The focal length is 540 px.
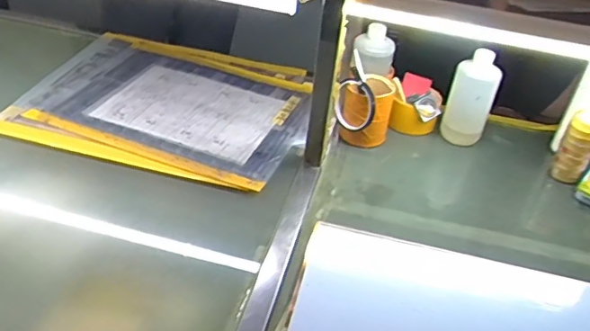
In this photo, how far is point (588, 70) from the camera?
2.882 ft

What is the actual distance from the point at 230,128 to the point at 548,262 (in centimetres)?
55.7

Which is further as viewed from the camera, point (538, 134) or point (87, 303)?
point (538, 134)

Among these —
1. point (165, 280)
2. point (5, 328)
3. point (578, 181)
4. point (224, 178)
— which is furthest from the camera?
point (578, 181)

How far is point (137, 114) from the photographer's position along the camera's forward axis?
0.968 meters

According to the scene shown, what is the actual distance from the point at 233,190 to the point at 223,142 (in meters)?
0.117

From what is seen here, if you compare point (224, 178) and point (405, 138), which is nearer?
point (224, 178)

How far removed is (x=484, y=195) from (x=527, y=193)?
0.293 feet

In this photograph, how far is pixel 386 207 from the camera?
85.5 centimetres

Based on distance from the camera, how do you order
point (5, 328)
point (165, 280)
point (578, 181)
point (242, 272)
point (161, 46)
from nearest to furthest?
point (5, 328) < point (165, 280) < point (578, 181) < point (242, 272) < point (161, 46)

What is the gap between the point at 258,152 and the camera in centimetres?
92.6

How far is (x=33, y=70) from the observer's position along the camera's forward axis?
1.331 m

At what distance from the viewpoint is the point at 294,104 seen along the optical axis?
1062 millimetres

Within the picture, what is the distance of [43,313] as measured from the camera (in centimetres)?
65.7

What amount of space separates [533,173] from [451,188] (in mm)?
165

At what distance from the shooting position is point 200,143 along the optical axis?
3.022 feet

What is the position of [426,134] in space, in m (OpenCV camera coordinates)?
(0.251, -0.059, 1.030)

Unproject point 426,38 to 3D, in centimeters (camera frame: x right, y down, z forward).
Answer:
(22.8, -22.0, 93.5)

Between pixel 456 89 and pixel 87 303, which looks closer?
pixel 87 303

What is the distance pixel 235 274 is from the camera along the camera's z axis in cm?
108.7

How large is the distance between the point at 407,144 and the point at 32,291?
674 mm

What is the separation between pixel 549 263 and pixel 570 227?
10.7 centimetres

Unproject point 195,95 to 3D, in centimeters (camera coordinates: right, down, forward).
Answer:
(-19.3, -13.5, 104.6)
